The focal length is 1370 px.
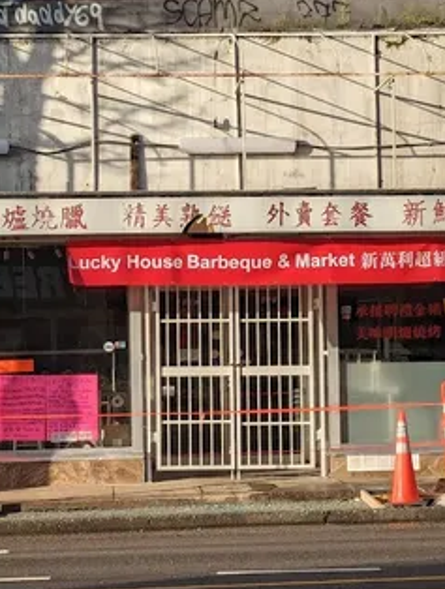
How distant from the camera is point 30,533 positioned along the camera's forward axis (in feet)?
44.5

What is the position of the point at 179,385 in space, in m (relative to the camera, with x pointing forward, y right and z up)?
(16.59, -0.52, -1.10)

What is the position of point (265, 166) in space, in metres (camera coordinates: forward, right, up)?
(16.88, 0.53, 1.59)

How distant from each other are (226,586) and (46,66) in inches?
347

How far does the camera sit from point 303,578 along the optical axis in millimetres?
10015

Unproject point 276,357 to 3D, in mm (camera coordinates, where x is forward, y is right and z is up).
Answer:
(16697, 663, -765)

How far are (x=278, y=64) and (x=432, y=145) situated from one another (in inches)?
85.1

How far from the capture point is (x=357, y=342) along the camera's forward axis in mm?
16742

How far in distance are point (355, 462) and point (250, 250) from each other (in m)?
2.92

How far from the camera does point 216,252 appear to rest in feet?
52.6

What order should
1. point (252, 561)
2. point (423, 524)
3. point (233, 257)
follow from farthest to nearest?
point (233, 257) > point (423, 524) > point (252, 561)

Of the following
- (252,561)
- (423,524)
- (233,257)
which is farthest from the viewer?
(233,257)

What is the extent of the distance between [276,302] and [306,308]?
376 millimetres

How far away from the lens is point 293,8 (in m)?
17.2

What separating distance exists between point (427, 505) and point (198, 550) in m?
3.01

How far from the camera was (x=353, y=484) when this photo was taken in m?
16.0

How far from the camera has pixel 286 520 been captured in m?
13.8

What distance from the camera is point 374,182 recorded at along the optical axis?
667 inches

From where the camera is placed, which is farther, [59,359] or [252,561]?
[59,359]

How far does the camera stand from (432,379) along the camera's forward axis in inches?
659

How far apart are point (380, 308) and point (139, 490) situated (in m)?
3.68

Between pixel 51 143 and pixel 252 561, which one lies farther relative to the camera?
pixel 51 143

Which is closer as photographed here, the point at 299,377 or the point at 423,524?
the point at 423,524
